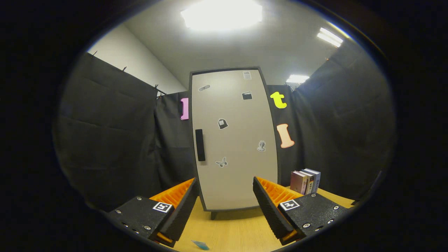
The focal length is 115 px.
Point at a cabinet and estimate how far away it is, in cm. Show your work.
Pixel: (232, 140)
Endpoints: (194, 145), (275, 137)
Apparent size = sqrt((275 - 194)^2 + (145 - 137)^2) = 81 px
Physical size ≈ 34.8 cm
Distance = focal length * physical size / apparent size = 115 * 34.8 / 81 = 49.4 cm
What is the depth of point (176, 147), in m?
1.17
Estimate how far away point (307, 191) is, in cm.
44.3
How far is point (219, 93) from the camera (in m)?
0.50
